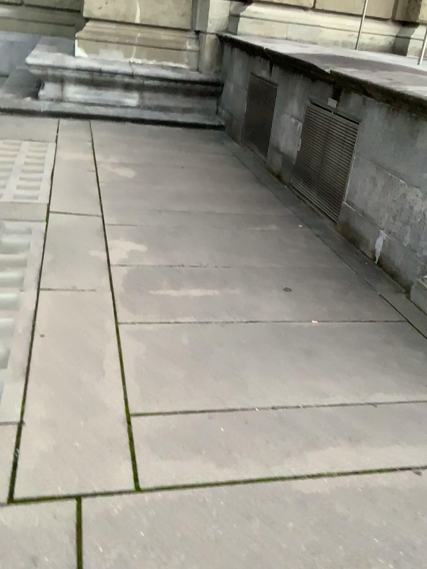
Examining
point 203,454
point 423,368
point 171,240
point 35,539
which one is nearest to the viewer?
point 35,539

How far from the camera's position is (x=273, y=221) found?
4.80m

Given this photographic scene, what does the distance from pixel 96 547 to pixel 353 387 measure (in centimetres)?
140

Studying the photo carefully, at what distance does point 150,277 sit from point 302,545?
6.53 ft

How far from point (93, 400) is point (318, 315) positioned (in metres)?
1.45

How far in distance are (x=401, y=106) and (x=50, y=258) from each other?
8.10 ft

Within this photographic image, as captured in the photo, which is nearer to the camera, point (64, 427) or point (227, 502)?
point (227, 502)

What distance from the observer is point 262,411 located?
2.39m

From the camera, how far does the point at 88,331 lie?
110 inches

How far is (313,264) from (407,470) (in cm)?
202

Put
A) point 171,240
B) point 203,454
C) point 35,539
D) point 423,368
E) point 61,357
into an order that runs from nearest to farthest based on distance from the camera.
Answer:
1. point 35,539
2. point 203,454
3. point 61,357
4. point 423,368
5. point 171,240

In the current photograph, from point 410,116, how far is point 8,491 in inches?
127

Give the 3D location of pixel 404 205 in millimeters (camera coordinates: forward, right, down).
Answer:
(3792, 1287, -534)

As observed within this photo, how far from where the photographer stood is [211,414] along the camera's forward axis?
2.33m

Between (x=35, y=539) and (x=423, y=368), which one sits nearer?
(x=35, y=539)

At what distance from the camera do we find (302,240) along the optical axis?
175 inches

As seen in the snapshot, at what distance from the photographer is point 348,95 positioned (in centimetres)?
452

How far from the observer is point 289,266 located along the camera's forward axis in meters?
3.87

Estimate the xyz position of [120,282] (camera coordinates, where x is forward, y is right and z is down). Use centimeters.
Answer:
(334, -54, -1)

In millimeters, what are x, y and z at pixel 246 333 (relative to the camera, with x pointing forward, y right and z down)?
(2949, 172, 256)

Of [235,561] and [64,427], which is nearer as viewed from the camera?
[235,561]

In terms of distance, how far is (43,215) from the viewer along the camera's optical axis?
4.20 meters

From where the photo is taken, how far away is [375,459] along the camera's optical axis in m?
2.18
